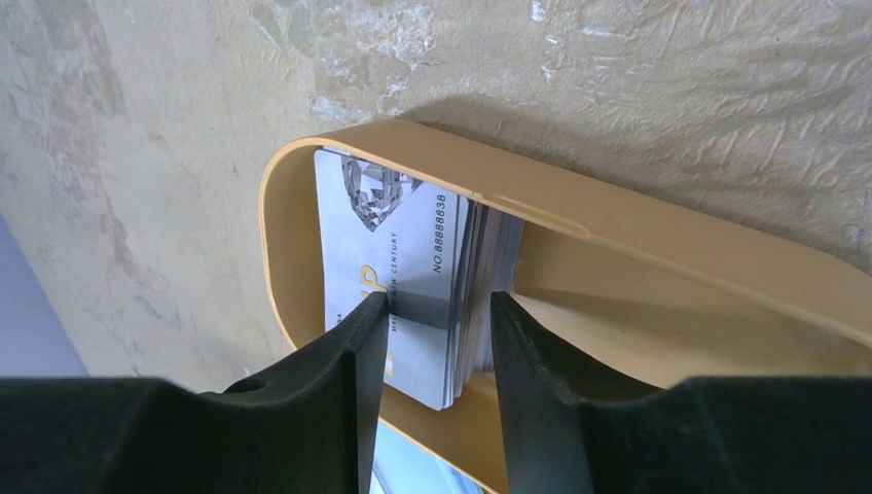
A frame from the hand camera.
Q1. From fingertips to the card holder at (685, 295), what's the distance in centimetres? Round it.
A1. 7

